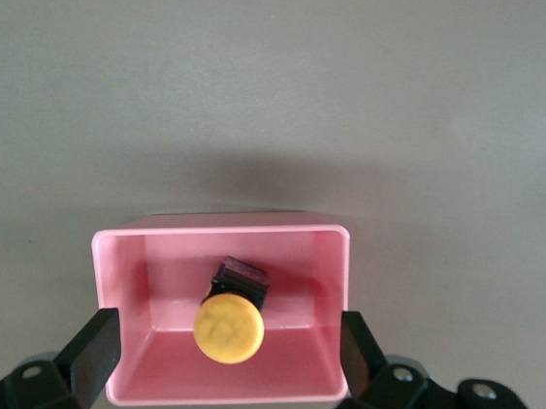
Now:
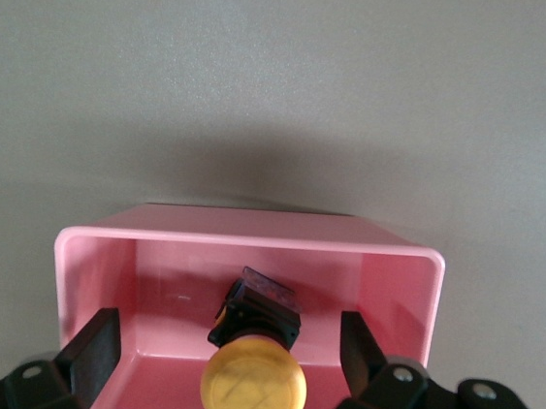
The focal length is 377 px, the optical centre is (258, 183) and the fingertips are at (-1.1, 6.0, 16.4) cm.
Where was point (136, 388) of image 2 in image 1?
[151, 355]
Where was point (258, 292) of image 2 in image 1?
[235, 271]
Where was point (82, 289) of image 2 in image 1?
[112, 277]
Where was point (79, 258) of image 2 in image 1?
[108, 252]
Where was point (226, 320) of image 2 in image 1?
[212, 291]
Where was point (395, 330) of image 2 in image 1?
[330, 291]
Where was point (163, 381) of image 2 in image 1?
[173, 347]
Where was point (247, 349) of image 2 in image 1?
[221, 300]
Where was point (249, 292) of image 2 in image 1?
[228, 271]
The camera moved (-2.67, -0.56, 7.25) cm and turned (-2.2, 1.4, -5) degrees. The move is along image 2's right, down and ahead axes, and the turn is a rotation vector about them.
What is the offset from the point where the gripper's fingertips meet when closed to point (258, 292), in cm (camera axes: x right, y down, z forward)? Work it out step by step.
In image 1: (235, 271)
Lens distortion: small
Without the rotation = (235, 271) rotated by (2.2, -1.4, 5) degrees = (219, 253)
Disparity in x = 219 - 258 = -39 px
Pixels from centre = 219 - 258 = -39 px
Depth = (focal length * move right - pixels from centre * move ahead) / disparity = (377 * (-2.67) - (-39) * 7.25) / (-39) = (-1006.59 - (-282.75)) / (-39) = -723.84 / (-39) = 18.6 cm
Right of the camera = (x - centre x) * depth / focal length = (258 - 258) * 18.6 / 377 = 0.0 cm
Down from the camera = (y - centre y) * depth / focal length = (292 - 183) * 18.6 / 377 = 5.4 cm
Offset = (right, down, depth) - fingertips = (0.0, 5.4, 18.6) - (-1.1, 6.0, 16.4) = (1.1, -0.6, 2.2) cm
Would the fingertips close on that exact spot? no
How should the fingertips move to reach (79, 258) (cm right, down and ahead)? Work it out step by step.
In image 1: (108, 252)
Lens distortion: small
Without the rotation = (108, 252) rotated by (2.2, -1.4, 5) degrees = (93, 224)
Disparity in y = 224 - 258 = -34 px
Pixels from centre = 224 - 183 = 41 px
Depth = (focal length * move down - pixels from centre * move ahead) / disparity = (377 * (-0.56) - 41 * 7.25) / (-34) = (-211.12 - 297.25) / (-34) = -508.37 / (-34) = 15.0 cm
Right of the camera = (x - centre x) * depth / focal length = (79 - 258) * 15.0 / 377 = -7.1 cm
Down from the camera = (y - centre y) * depth / focal length = (258 - 183) * 15.0 / 377 = 3.0 cm
Offset = (right, down, depth) - fingertips = (-7.1, 3.0, 15.0) - (-1.1, 6.0, 16.4) = (-6.0, -3.0, -1.4) cm
Would the fingertips close on that exact spot? no
